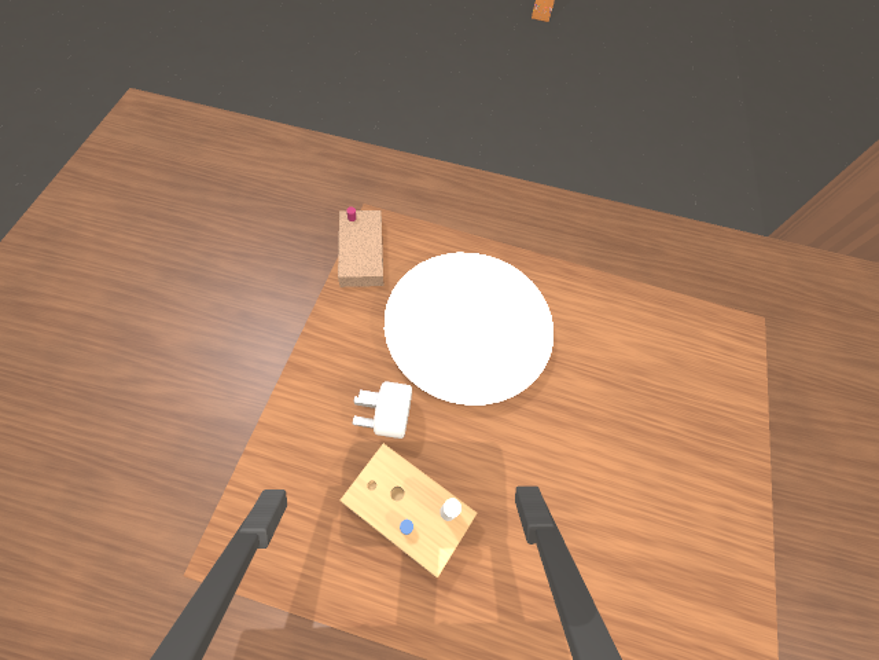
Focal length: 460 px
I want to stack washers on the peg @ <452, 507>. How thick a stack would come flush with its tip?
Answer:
~3.1 centimetres
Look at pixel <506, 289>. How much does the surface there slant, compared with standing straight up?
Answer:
~68 deg
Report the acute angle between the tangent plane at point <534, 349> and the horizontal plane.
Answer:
~17 deg
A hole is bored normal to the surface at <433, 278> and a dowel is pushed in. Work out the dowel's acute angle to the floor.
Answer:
~71 deg
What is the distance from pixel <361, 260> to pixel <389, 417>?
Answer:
~15.8 centimetres
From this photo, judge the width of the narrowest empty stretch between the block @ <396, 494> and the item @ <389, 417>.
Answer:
~0.6 centimetres
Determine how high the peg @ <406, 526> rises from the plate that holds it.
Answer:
~1.2 centimetres
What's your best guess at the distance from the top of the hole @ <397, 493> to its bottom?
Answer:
~0.9 centimetres
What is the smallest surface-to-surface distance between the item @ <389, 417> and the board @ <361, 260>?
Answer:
~10.5 centimetres
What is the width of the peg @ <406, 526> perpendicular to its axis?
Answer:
~0.9 centimetres
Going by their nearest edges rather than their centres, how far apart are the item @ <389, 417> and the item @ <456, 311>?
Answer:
~0.6 centimetres
